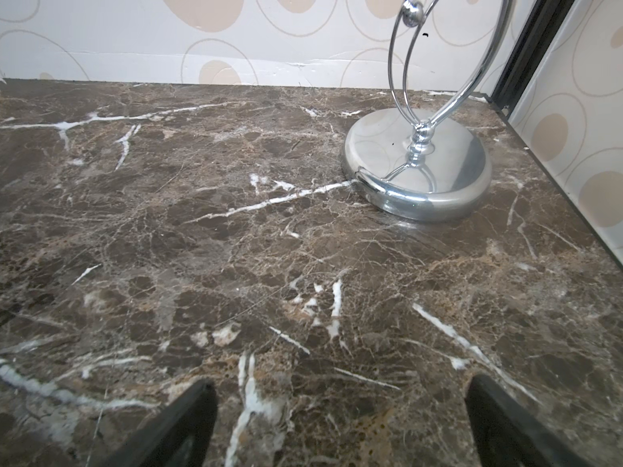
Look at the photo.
> What's the distance between the gripper's fingertips and the chrome hook stand at (417, 175), in mm? Answer in a sentence.
Right now, the chrome hook stand at (417, 175) is 190 mm from the gripper tips.
